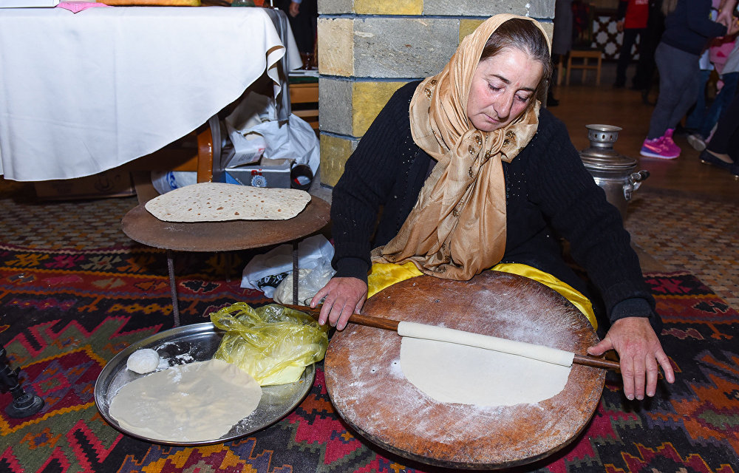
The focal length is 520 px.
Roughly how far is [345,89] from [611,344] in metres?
1.59

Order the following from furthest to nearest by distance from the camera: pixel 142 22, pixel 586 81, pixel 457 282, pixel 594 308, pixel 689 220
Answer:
pixel 586 81 > pixel 689 220 > pixel 142 22 > pixel 594 308 > pixel 457 282

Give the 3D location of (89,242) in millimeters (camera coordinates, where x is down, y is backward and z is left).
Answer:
(29, -2682, 1454)

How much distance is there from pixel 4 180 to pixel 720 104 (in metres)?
6.04

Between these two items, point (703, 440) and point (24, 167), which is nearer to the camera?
point (703, 440)

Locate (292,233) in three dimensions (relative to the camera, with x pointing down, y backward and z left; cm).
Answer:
(-1, -160, 24)

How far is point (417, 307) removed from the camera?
128 cm

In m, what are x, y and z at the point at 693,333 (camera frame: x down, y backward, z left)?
(0.38, -2.00, -1.25)

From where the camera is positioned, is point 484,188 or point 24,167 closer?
point 484,188

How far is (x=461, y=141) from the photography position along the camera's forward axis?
145 cm

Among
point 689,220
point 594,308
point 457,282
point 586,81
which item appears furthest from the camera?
point 586,81

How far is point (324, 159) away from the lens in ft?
8.37

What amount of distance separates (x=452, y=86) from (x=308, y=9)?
4440 millimetres

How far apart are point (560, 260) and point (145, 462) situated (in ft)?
4.43

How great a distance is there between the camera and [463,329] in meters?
1.19

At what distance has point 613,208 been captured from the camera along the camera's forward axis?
144 centimetres

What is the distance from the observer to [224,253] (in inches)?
94.3

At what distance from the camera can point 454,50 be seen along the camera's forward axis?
2.21 metres

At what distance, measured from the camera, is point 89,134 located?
2.20 m

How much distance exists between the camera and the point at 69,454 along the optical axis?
1.38 meters

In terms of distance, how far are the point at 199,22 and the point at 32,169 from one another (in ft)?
3.18

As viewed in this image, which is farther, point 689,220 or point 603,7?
point 603,7

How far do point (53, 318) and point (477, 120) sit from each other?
5.76ft
